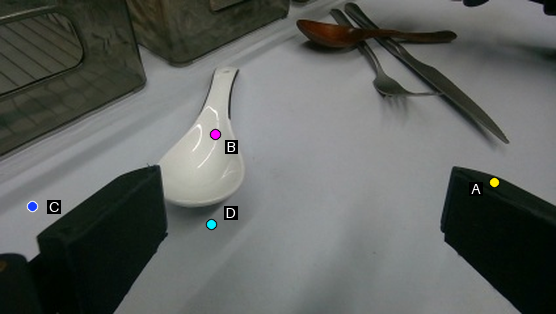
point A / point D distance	11.3 centimeters
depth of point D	13.8 centimeters
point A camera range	7.3 centimeters
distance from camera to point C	13.4 centimeters
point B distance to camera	16.2 centimeters
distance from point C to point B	9.3 centimeters
